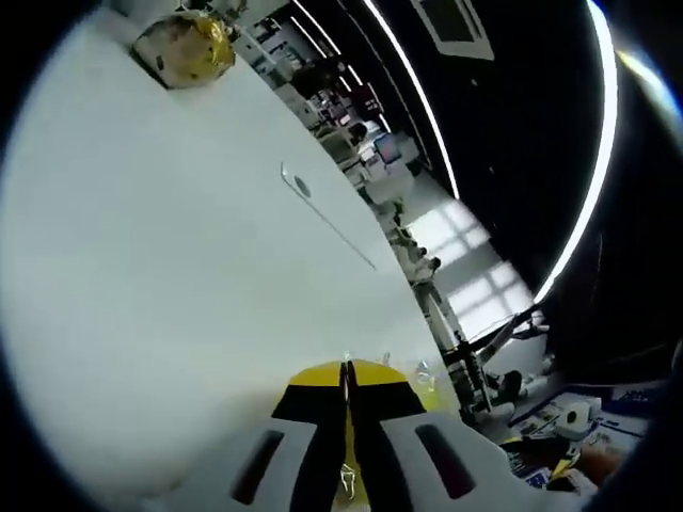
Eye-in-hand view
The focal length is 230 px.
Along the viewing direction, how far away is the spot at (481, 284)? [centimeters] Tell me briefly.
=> About 429.5 centimetres.
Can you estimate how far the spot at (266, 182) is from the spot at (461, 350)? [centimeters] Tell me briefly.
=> It's about 100.9 centimetres.
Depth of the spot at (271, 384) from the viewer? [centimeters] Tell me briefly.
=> Somewhere near 10.6 centimetres.
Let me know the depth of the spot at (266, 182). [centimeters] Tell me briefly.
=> Approximately 23.5 centimetres.
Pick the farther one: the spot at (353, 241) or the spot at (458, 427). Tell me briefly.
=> That would be the spot at (353, 241).
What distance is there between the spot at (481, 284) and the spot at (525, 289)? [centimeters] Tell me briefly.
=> Somewhere around 108.4 centimetres.
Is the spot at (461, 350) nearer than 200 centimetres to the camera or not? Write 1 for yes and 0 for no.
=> 1
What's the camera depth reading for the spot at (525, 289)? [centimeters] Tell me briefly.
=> About 371.9 centimetres.
